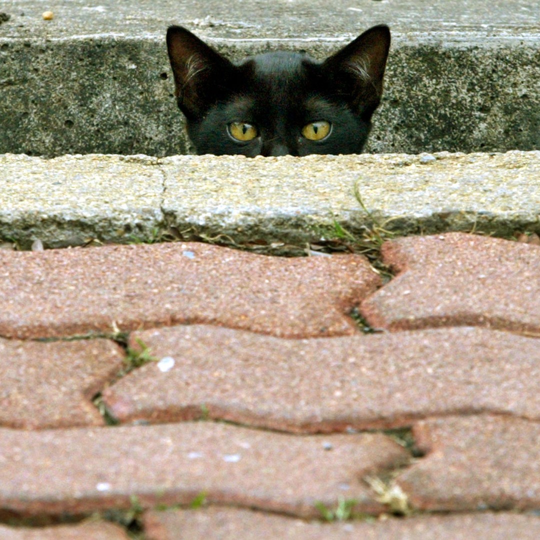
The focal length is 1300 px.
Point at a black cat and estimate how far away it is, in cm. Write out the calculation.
Position in the image: (278, 97)
Endpoints: (178, 97), (380, 95)
Apparent size = √((380 - 178)² + (97 - 95)²) = 202 px
True size ≈ 10.2 cm
Distance from the camera = focal length · true size / apparent size = 1300 · 10.2 / 202 = 65.6 cm
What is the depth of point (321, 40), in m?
0.708
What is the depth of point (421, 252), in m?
0.436
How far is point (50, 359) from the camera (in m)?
0.393
